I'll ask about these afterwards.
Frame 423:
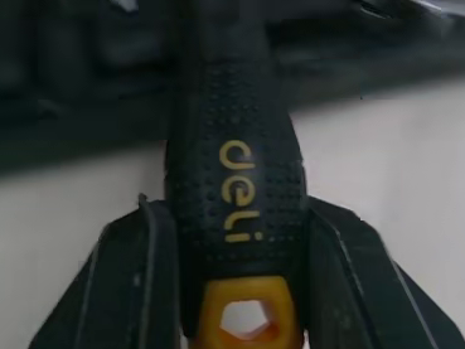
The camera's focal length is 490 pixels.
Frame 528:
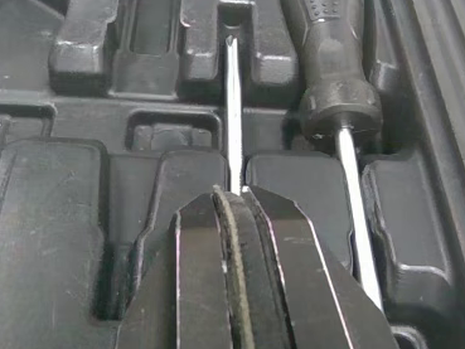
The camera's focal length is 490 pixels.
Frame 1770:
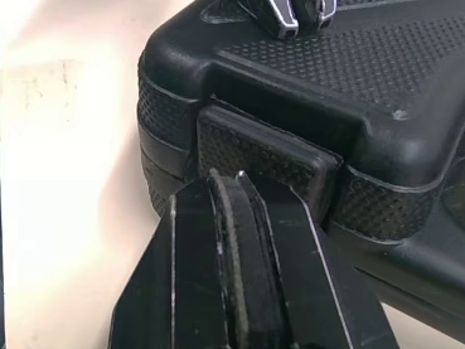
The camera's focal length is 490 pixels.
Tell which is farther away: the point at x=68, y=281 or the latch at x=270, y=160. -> point at x=68, y=281
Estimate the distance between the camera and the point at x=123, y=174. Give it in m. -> 0.162
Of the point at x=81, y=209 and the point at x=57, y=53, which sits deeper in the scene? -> point at x=57, y=53
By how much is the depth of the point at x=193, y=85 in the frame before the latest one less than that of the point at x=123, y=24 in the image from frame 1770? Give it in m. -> 0.099
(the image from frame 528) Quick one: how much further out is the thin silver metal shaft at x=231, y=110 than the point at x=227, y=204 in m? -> 0.046
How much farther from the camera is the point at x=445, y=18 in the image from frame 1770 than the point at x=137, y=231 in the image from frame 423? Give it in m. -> 0.039
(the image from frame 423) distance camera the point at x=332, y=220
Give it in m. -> 0.081
